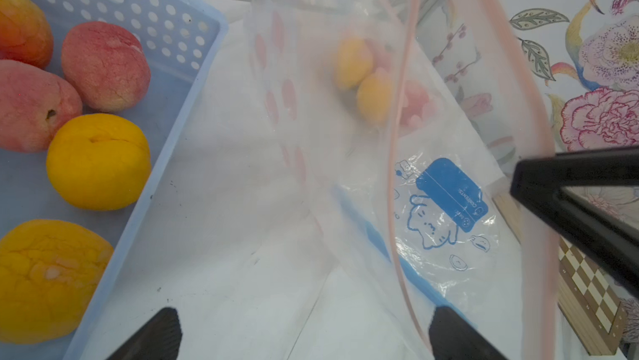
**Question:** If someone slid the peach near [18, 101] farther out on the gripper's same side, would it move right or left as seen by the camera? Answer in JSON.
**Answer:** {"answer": "left"}

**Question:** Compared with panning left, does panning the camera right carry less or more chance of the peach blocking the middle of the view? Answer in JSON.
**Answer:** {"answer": "less"}

